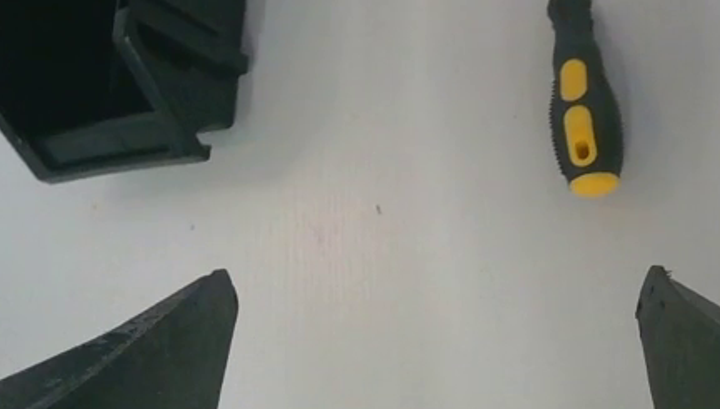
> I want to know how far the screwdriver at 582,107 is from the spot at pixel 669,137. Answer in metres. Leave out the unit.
0.034
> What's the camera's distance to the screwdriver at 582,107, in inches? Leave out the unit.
9.5
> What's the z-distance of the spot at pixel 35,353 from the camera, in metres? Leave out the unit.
0.411
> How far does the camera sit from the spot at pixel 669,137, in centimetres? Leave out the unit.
24.4
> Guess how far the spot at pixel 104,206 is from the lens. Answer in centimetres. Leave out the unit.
40.8
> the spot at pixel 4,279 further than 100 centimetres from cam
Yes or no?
No
